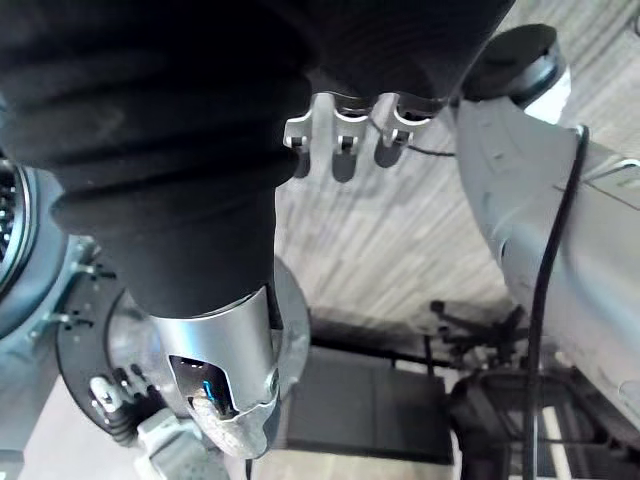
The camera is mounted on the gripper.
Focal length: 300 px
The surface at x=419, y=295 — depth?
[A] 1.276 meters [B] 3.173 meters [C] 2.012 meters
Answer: A
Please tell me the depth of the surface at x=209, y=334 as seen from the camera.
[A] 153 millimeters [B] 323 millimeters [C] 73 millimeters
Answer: C
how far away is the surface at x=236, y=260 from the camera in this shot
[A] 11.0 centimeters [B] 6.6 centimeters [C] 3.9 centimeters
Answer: B
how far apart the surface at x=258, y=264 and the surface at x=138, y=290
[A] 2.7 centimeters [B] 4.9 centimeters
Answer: A
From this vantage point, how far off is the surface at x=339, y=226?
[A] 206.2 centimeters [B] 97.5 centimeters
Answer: B
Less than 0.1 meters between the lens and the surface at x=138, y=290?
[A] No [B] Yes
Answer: B
